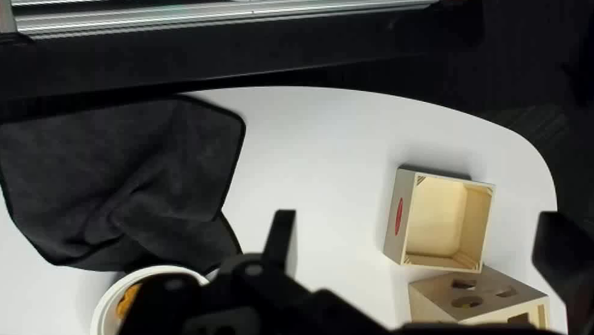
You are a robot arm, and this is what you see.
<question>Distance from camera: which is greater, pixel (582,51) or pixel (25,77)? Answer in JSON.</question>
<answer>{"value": "pixel (582,51)"}</answer>
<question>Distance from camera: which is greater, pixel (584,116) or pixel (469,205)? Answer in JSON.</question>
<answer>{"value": "pixel (584,116)"}</answer>
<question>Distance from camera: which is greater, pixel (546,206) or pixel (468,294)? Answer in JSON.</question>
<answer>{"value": "pixel (546,206)"}</answer>
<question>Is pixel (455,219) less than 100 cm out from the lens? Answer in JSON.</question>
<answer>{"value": true}</answer>
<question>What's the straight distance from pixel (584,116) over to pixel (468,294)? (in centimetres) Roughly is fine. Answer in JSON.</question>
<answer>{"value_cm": 136}</answer>
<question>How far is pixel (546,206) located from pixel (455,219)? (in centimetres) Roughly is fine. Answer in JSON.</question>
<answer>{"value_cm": 17}</answer>
